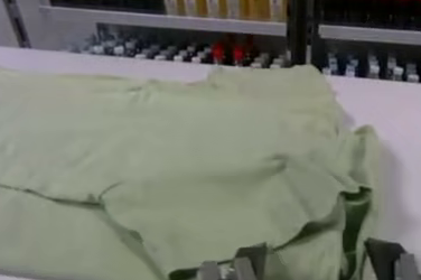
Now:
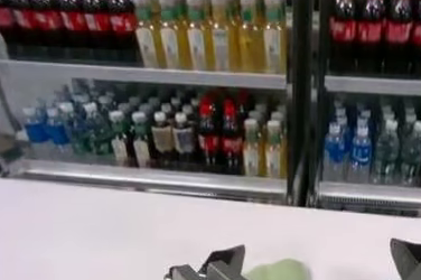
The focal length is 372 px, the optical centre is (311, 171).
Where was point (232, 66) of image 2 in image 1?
[241, 15]
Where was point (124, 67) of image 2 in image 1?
[149, 14]
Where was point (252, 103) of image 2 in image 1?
[257, 52]
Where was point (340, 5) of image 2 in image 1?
out of view
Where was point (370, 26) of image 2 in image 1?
out of view
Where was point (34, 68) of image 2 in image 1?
[73, 13]
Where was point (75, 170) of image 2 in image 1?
hidden
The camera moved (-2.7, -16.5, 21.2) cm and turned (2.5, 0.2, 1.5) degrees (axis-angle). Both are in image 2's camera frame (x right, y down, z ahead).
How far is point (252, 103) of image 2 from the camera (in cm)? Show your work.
Same point in image 1: (257, 52)
Lens distortion: small
With the camera's turn undone = (257, 52) rotated by (-2.5, -0.2, -1.5) degrees = (254, 71)
Disparity in y = 71 - 103 = -32 px
Pixels from centre = 71 - 171 = -100 px
Depth = (focal length * move down - pixels from centre * move ahead) / disparity = (372 * (-16.5) - (-100) * 21.2) / (-32) = (-6138 - (-2120)) / (-32) = -4018 / (-32) = 125.6 cm
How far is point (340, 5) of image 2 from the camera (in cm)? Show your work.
Same point in image 1: out of view, so can't triangulate
Estimated depth ≈ 93.7 cm
